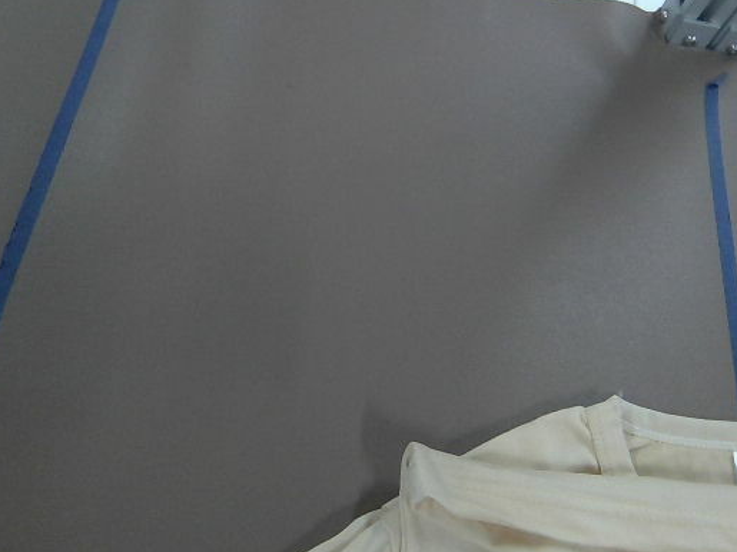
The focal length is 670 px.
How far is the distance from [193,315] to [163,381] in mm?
36

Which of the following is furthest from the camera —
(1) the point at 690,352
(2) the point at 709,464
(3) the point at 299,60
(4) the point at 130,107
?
(3) the point at 299,60

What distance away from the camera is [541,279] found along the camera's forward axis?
375 mm

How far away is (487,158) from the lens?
0.404m

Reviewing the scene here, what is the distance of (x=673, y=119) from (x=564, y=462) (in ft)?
0.799

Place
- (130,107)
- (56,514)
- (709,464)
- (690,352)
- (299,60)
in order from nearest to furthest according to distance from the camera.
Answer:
(56,514), (709,464), (690,352), (130,107), (299,60)

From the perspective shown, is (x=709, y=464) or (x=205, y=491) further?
(x=709, y=464)

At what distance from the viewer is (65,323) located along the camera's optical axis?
1.111 ft

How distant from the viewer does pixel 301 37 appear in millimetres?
426

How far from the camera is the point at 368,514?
1.038 feet

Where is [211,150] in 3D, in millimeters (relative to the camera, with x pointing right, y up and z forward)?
(-91, 72, 387)

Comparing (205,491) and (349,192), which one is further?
(349,192)

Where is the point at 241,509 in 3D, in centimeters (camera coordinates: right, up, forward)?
(-5.8, -10.8, 31.2)

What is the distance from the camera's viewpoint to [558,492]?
0.327m

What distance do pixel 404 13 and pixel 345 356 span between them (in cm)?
24.1

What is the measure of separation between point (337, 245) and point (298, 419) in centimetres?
9.8

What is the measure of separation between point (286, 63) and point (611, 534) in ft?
1.063

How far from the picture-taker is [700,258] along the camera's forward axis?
39.0 centimetres

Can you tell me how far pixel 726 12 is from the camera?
42.3 cm

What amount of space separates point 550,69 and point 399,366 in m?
0.231

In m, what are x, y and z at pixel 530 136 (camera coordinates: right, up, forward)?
(0.102, 0.088, 0.414)

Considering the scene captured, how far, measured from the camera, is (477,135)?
410 mm

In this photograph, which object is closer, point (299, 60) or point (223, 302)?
point (223, 302)
